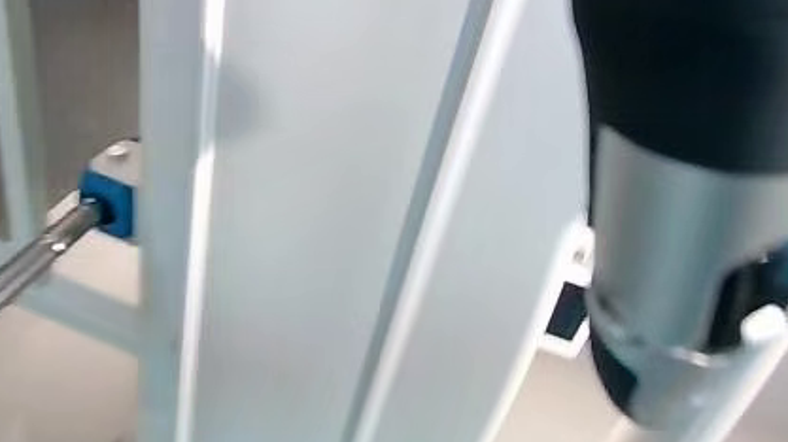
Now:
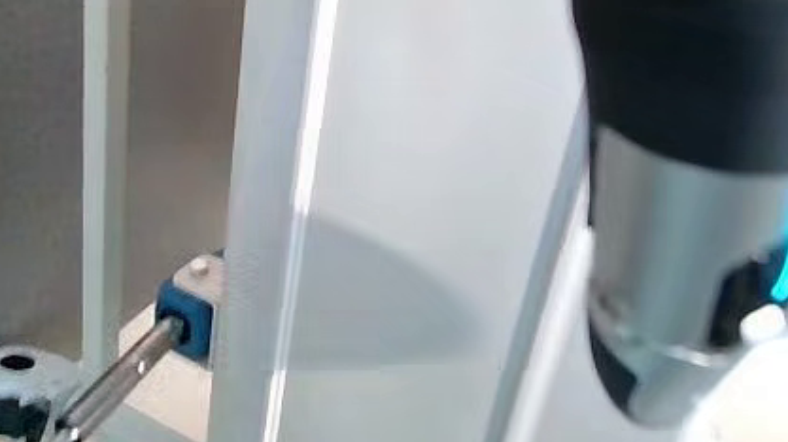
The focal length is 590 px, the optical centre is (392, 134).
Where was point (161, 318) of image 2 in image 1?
[83, 200]
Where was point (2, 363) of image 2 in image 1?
out of view
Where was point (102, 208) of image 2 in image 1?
[12, 99]
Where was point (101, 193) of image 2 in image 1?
[8, 84]
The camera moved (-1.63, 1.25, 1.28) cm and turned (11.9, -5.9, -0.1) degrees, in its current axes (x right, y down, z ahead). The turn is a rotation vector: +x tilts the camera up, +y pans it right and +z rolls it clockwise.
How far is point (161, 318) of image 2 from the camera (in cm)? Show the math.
In image 1: (83, 200)
Lens distortion: small
With the camera's turn undone = (83, 200) rotated by (-11.9, 5.9, 0.1) degrees = (145, 322)
Shift in x = 145 − 161 = -16 px
Pixels from centre = 145 − 392 = -247 px
Depth = (focal length × move right − pixels from centre × move ahead) / shift = (590 × (-1.63) − (-247) × 1.28) / (-16) = (-961.7 − (-316.16)) / (-16) = -645.54 / (-16) = 40.3 cm
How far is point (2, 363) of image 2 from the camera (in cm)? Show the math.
In image 1: out of view, so can't triangulate
Depth ≈ 62.9 cm
